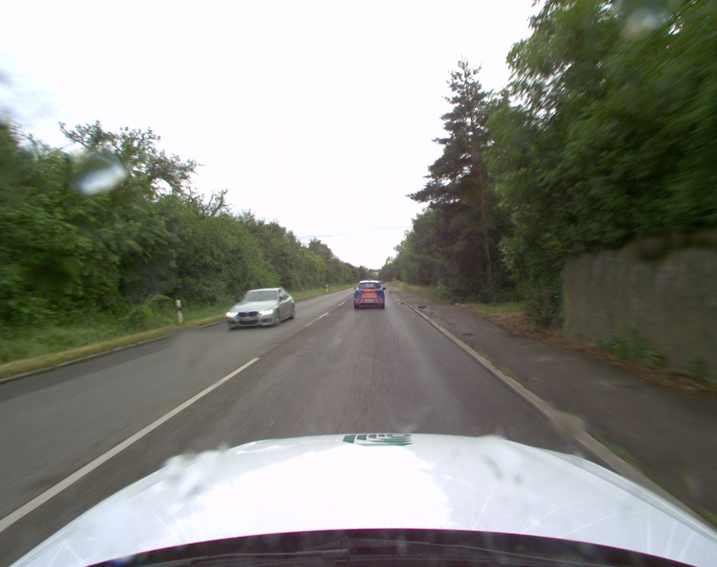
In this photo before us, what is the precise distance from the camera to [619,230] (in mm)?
6673

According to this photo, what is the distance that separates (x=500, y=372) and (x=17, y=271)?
13486 millimetres

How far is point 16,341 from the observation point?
11.4 m

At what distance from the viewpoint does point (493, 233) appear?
23.5 meters

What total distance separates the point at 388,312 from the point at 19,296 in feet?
44.9

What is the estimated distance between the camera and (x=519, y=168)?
930 cm

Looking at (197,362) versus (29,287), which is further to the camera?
(29,287)

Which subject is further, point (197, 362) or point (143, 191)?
point (143, 191)

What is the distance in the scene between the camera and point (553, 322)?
9159 millimetres

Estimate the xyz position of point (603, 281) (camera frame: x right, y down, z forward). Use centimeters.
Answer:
(452, -3, 750)

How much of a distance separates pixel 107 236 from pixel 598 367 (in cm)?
1734

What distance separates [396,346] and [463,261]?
14583mm

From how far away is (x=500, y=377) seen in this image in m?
6.22

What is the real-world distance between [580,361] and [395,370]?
3013 millimetres

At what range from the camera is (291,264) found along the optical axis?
55157 millimetres

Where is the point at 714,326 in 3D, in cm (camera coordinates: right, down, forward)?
(437, 52, 495)

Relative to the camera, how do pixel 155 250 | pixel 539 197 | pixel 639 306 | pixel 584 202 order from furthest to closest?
pixel 155 250
pixel 539 197
pixel 584 202
pixel 639 306

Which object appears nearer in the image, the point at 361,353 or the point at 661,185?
the point at 661,185

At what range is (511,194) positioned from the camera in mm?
9171

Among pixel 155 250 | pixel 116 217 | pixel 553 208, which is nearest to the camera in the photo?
pixel 553 208

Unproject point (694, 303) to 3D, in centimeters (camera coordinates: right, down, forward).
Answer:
(440, 26, 528)

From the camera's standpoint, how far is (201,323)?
1661cm

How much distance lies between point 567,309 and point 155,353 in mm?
9976
